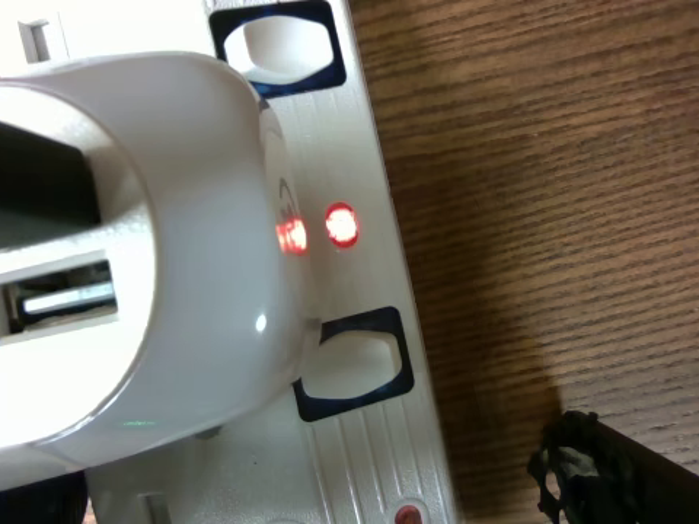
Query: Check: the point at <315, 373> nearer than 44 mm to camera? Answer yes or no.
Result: no
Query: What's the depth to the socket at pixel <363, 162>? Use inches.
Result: 3.2 in
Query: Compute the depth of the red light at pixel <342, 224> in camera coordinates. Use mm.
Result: 81 mm
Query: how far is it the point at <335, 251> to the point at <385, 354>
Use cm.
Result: 2.0 cm
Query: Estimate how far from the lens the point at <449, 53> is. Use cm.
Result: 9.8 cm
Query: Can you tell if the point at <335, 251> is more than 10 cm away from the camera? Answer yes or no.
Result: no
